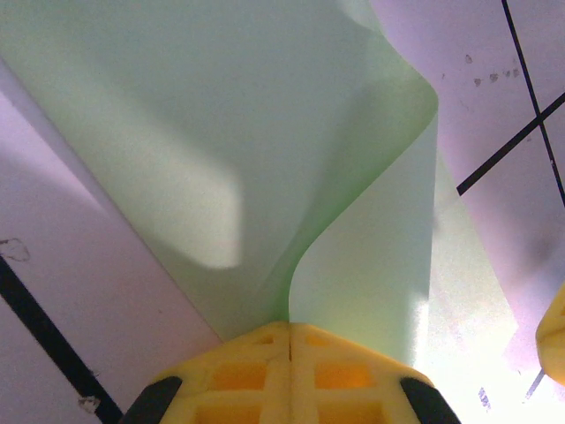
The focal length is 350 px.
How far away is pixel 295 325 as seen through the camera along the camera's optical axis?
8.8 cm

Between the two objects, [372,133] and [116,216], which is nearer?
[116,216]

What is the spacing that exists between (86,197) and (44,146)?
0.013m

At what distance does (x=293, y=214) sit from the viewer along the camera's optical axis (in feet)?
0.321

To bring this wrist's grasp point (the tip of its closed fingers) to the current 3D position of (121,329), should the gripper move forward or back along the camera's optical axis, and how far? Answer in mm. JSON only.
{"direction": "back", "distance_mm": 17}

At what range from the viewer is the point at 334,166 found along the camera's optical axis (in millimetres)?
104

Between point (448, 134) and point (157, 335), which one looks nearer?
point (157, 335)

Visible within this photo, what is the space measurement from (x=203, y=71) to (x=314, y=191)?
1.71 inches

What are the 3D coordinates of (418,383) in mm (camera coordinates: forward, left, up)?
(62, -25, -30)

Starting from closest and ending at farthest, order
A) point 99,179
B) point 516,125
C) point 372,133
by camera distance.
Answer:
1. point 99,179
2. point 372,133
3. point 516,125

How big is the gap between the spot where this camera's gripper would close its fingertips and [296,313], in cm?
0.8

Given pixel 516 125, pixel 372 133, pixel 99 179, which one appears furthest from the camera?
pixel 516 125

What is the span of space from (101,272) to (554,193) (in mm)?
196

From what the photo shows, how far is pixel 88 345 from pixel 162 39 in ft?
0.232

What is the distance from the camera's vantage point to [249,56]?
3.62 inches

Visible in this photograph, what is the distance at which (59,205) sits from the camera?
7.1cm

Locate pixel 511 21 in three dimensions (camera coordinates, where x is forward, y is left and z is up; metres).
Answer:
(0.152, -0.101, 0.084)

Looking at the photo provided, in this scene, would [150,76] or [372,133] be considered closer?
[150,76]

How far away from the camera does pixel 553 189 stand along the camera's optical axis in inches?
6.56

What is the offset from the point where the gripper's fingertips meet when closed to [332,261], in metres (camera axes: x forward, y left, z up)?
(0.009, -0.014, 0.020)

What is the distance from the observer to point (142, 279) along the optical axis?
0.079 metres

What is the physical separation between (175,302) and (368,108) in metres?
0.081

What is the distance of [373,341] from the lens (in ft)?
0.354

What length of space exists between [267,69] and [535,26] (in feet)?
0.482

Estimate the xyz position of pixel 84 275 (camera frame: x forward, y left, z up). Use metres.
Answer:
(0.073, 0.042, -0.013)

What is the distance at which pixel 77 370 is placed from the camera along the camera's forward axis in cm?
7.2

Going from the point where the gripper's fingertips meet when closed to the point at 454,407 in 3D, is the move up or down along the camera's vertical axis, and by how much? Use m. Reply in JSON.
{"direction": "down", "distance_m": 0.038}
